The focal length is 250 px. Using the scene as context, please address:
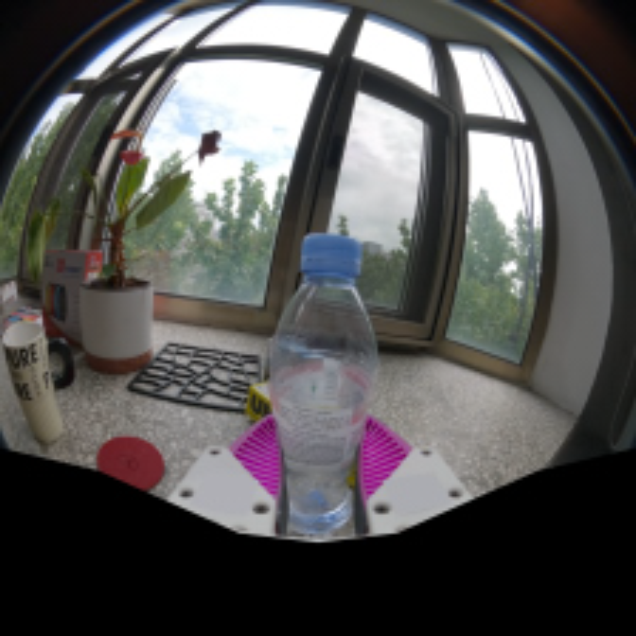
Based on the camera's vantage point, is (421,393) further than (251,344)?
No

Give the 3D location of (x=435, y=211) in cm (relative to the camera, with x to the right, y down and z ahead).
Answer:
(45.9, -41.4, 83.1)

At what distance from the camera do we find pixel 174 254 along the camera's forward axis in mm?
677

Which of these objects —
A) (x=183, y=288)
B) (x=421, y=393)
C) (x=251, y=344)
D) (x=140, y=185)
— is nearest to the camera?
(x=140, y=185)

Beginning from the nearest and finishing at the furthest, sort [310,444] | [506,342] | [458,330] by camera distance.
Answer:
[310,444] < [506,342] < [458,330]

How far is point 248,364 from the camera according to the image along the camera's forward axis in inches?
20.45

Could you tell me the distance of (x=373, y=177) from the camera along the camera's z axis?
762 mm

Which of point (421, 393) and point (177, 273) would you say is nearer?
point (421, 393)

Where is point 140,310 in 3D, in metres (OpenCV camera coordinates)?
(-0.311, -0.011, 0.351)

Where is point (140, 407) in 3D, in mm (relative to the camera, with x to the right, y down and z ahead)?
(-259, 131, 272)

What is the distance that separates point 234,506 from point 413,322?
2.941 ft

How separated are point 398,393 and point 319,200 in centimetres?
54.2

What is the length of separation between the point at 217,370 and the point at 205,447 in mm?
222

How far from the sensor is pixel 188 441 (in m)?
0.250

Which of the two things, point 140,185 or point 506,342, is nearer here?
point 140,185

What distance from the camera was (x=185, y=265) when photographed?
699 millimetres

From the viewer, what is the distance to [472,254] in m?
0.865

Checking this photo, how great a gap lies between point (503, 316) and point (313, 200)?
2.711 ft

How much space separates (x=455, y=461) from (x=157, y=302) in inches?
33.80

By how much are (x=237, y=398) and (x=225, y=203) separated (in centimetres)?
59.8

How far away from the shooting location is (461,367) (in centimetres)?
79.4

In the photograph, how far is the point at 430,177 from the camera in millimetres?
806

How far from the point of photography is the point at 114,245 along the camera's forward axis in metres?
0.331
